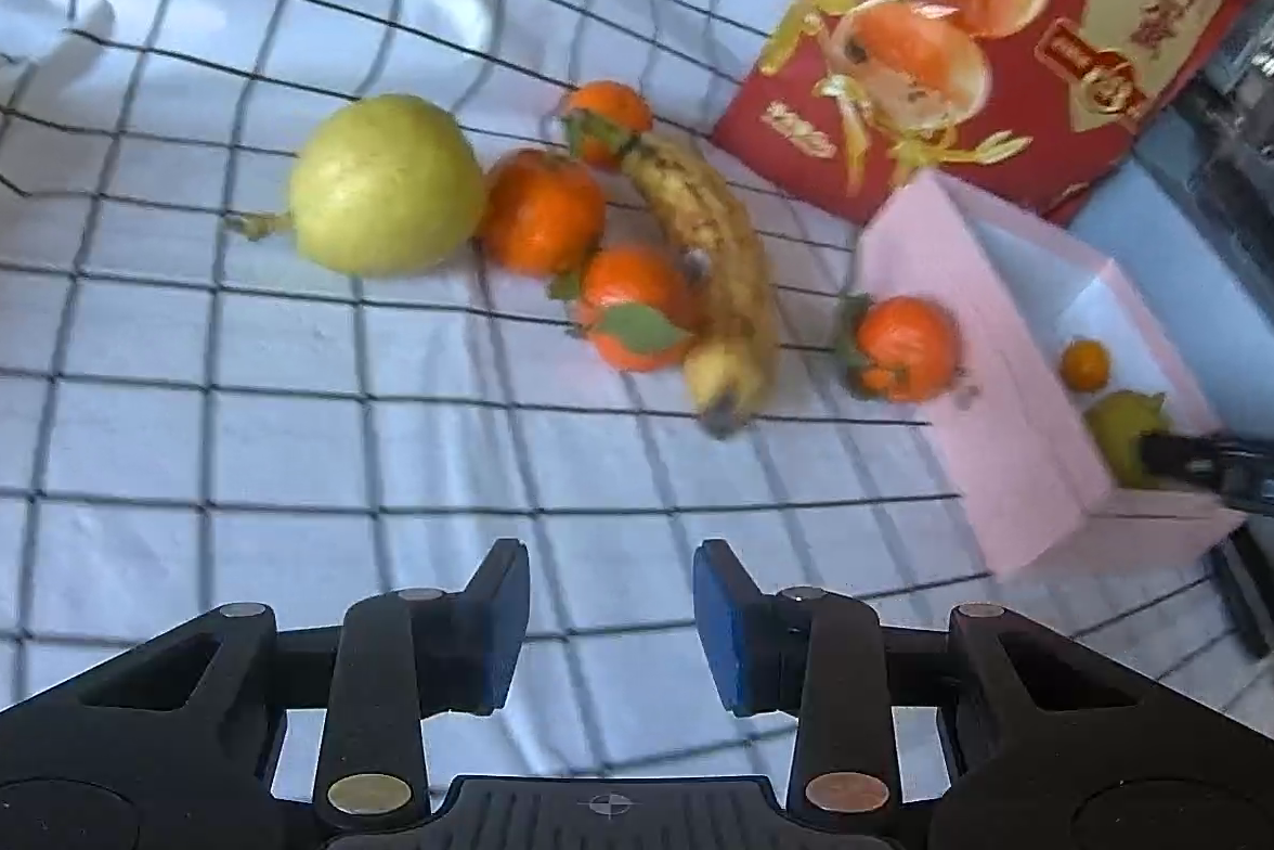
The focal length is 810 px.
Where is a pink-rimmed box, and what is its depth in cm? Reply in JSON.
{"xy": [1047, 510], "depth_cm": 28.3}
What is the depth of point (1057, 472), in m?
0.281
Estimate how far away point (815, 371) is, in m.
0.339
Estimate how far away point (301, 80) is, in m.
0.297
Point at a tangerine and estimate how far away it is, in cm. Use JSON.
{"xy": [541, 226], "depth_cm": 27.8}
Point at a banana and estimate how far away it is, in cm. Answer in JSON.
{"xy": [733, 363], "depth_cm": 26.9}
